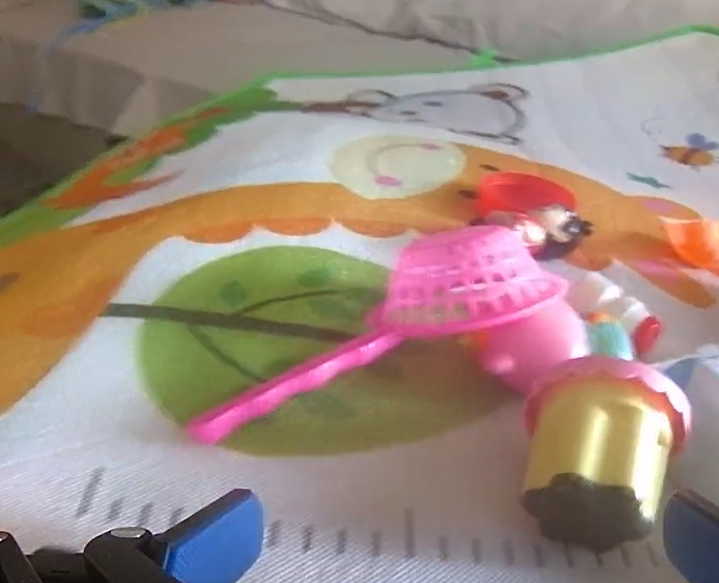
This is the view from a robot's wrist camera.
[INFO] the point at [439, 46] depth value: 1.28 metres
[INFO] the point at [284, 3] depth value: 1.50 metres
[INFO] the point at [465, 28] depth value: 1.26 metres
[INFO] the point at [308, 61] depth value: 1.06 metres
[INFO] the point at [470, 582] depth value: 0.17 metres
